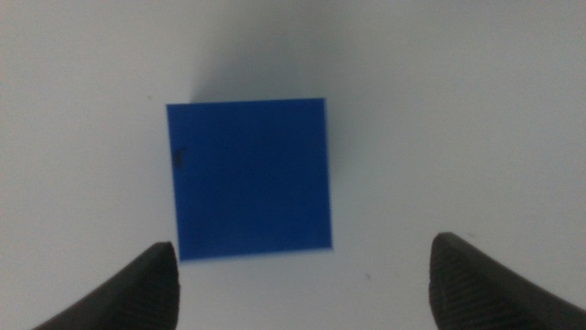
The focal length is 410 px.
**Does the blue cube appear on the left or right relative to the tool tip?**
Left

**How far is the blue cube in front of your fingers, counting only the gripper's forward direction in cm? No need to be exact. Say it as you would aloud.**
Three centimetres

